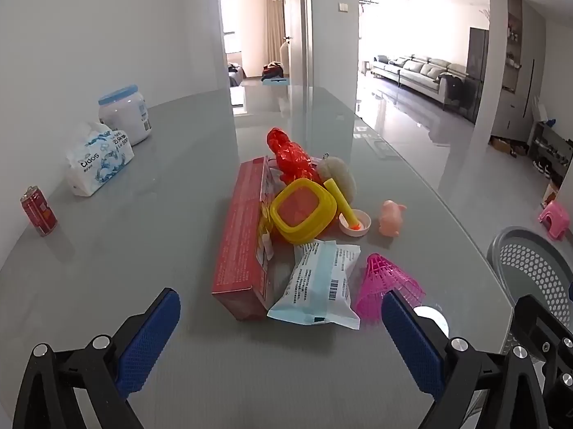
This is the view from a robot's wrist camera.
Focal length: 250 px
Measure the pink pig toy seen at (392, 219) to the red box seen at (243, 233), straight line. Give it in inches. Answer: 6.8 inches.
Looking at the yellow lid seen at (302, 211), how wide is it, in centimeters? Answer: 6.5 centimeters.
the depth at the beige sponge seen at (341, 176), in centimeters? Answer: 29.0 centimeters.
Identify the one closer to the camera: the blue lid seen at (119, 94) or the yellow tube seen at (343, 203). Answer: The yellow tube.
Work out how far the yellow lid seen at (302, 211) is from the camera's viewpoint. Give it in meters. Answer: 0.266 meters.
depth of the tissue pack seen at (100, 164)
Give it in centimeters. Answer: 40.4 centimeters.
